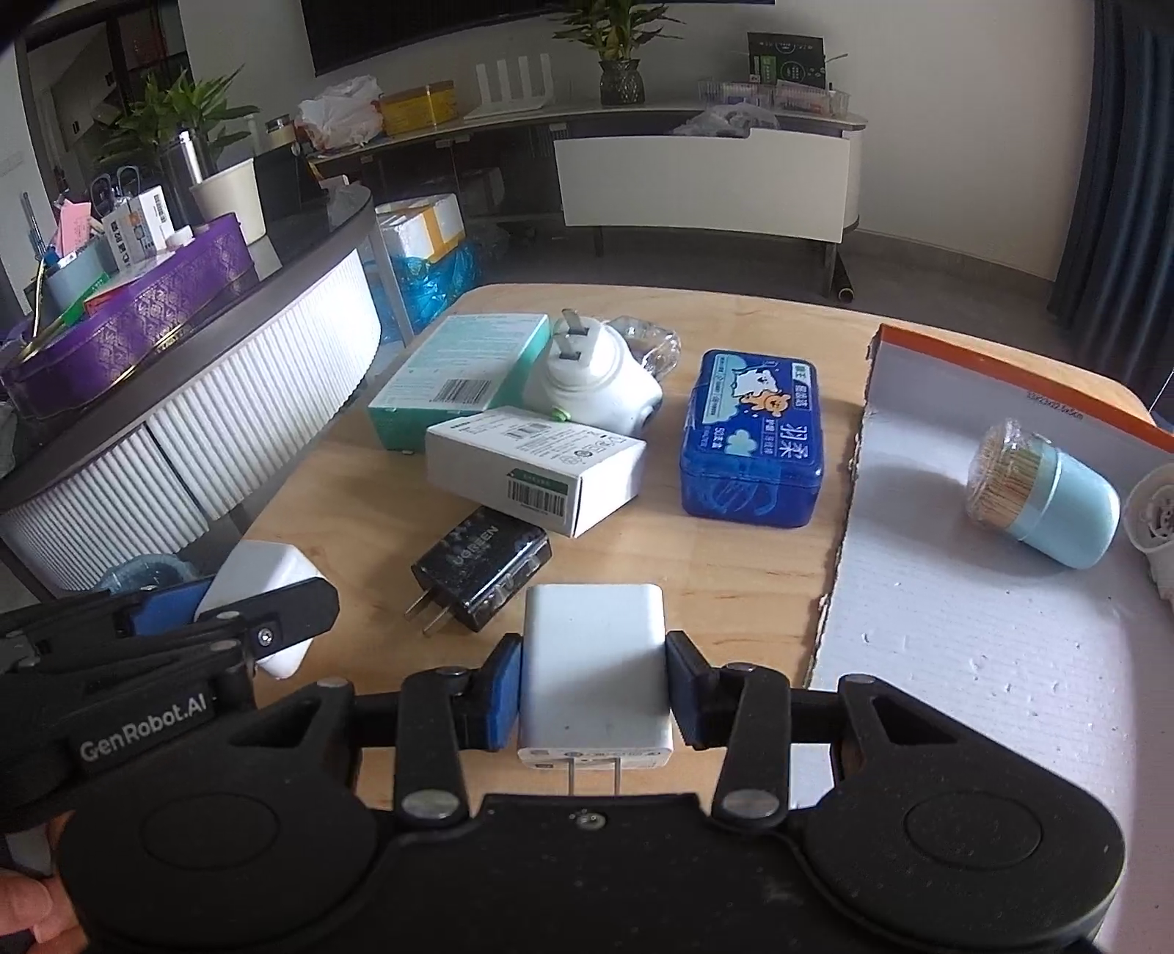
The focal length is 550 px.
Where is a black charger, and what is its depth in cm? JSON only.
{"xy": [480, 577], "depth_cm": 19.4}
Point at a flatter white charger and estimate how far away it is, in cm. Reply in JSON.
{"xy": [594, 654], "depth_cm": 12.4}
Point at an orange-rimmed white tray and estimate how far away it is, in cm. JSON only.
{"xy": [954, 624], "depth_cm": 17.5}
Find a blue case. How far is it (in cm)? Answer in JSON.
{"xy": [751, 449], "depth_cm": 20.8}
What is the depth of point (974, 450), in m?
0.23
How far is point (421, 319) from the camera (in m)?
1.15
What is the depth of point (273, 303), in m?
0.41
